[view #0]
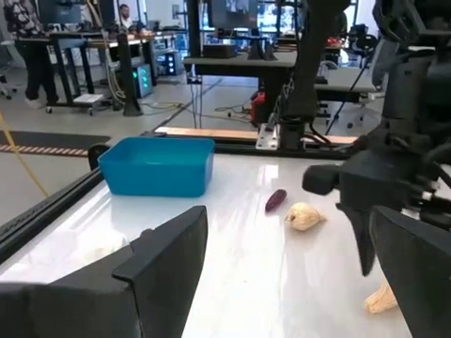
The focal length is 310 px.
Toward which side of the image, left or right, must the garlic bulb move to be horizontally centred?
left

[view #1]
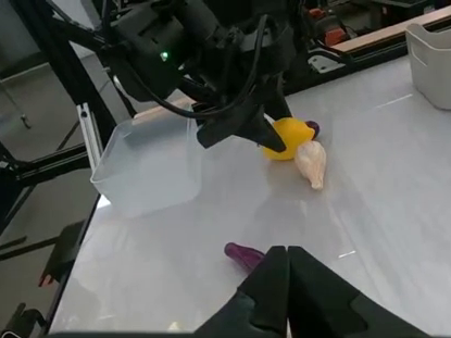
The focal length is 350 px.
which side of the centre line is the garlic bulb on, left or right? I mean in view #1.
right

